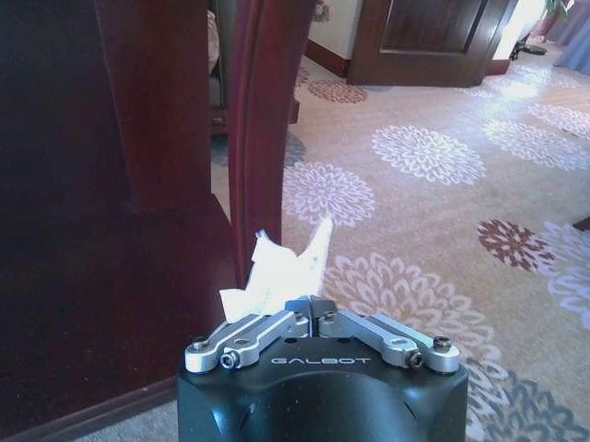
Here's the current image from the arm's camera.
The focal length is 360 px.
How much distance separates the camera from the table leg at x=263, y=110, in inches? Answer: The table leg at x=263, y=110 sits about 16.4 in away.
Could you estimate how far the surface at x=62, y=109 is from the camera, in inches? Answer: The camera is 25.1 in from the surface at x=62, y=109.
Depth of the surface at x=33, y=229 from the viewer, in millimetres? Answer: The camera is 735 mm from the surface at x=33, y=229.
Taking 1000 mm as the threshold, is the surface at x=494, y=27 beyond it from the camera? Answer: Yep.
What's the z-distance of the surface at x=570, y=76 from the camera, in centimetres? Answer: About 251.1 cm.
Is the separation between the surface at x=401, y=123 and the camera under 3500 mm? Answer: Yep.
